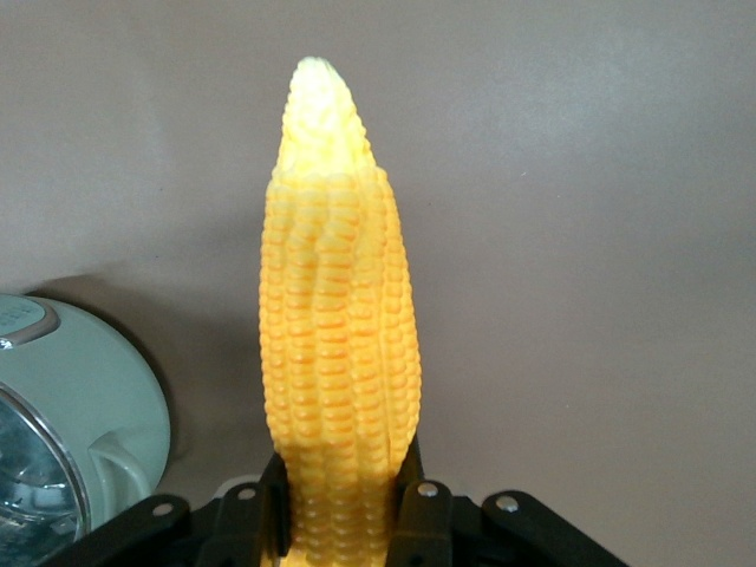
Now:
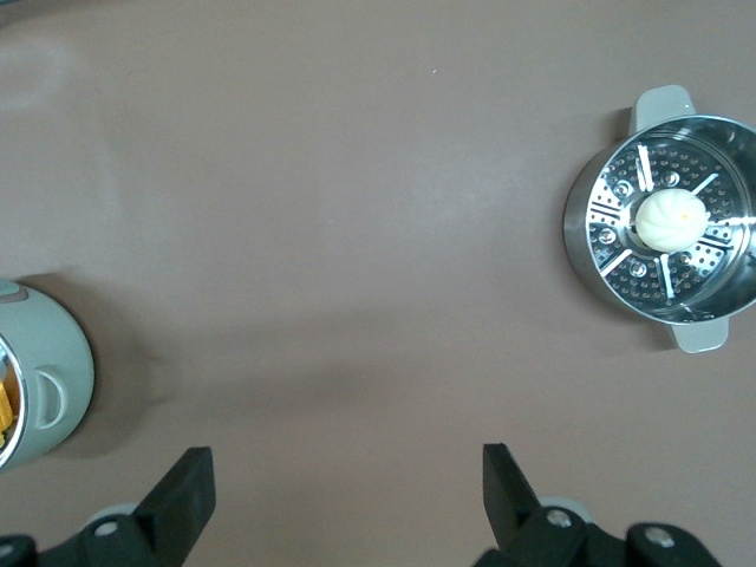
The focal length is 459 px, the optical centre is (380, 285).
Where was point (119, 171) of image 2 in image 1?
[169, 109]
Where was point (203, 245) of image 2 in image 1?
hidden
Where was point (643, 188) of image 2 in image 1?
out of view
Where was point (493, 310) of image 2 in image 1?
out of view
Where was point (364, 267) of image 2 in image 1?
[574, 247]
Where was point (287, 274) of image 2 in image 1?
[449, 262]
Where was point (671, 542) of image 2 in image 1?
on the gripper
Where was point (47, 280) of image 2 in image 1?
[84, 285]
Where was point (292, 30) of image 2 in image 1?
out of view
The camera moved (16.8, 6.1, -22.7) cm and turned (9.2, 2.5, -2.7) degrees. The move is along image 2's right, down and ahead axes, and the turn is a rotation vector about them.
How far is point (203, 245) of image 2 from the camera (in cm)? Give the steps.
In image 1: hidden, so can't triangulate
Depth by eye ~ 62.5 cm
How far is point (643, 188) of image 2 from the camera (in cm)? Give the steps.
In image 1: out of view, so can't triangulate
Depth by eye ~ 58.6 cm
